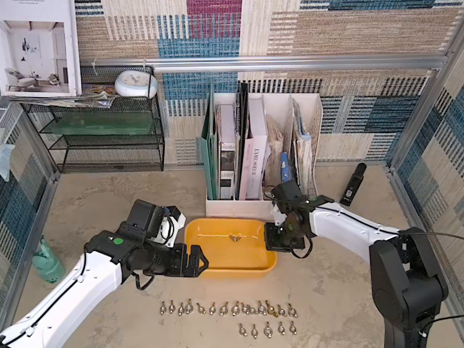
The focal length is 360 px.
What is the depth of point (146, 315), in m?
0.908
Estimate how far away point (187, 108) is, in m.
1.098
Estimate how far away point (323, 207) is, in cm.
70.2
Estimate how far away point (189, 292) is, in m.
0.947
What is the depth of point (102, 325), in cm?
89.9
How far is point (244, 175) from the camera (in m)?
0.958
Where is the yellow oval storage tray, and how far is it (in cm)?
(234, 243), 103.5 cm
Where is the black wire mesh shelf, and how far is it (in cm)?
(126, 134), 94.7 cm
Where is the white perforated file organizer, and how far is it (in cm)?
(265, 142), 94.4 cm
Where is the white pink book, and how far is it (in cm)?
(253, 150), 96.8 cm
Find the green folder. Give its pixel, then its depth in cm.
(209, 139), 86.5 cm
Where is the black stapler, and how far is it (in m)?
(355, 183), 1.138 m
